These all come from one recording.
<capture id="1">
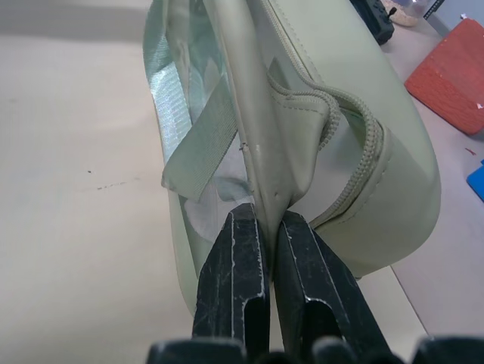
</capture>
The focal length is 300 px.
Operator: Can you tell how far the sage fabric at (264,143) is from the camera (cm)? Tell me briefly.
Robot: 8.7 centimeters or so.
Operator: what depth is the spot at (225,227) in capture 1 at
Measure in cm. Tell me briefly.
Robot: The spot at (225,227) in capture 1 sits about 7.9 centimeters away.
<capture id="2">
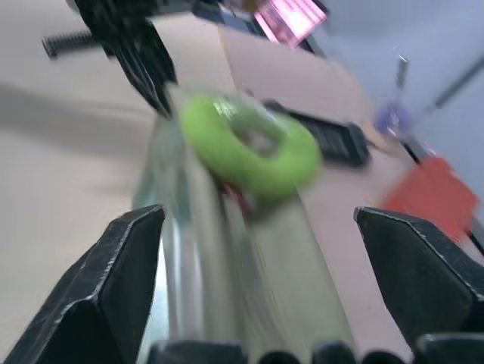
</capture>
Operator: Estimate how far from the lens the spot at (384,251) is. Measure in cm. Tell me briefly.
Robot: Somewhere near 8.8 centimeters.
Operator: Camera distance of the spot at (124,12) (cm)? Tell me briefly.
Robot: 20.9 centimeters.
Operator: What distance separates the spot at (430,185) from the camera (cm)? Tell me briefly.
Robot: Estimated at 50.7 centimeters.
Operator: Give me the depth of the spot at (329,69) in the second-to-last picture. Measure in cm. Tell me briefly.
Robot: Its depth is about 10.7 centimeters.
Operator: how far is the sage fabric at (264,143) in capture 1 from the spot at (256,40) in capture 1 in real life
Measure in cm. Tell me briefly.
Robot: Approximately 3.9 centimeters.
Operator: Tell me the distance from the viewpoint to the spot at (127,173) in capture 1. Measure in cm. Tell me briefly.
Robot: It's about 23.2 centimeters away.
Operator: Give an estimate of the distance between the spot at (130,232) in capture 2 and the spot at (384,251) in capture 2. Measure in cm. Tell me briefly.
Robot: Straight line: 7.2 centimeters.
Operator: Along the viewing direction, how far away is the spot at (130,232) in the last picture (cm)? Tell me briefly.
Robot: It's about 7.3 centimeters away.
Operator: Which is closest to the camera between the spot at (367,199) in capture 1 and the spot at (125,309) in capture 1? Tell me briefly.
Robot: The spot at (367,199) in capture 1 is nearer.
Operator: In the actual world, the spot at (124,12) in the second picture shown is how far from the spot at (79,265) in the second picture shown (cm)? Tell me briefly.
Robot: About 20.5 centimeters.
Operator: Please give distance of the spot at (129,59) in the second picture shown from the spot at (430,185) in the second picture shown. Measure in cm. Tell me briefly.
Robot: That's roughly 50.9 centimeters.
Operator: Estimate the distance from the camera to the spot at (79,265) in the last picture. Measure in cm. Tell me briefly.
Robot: Depth: 6.4 centimeters.
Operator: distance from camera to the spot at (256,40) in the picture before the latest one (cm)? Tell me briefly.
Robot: Around 10.1 centimeters.
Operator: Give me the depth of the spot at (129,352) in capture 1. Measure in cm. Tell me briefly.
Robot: 17.1 centimeters or so.
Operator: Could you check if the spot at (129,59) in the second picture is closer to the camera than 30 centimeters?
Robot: Yes
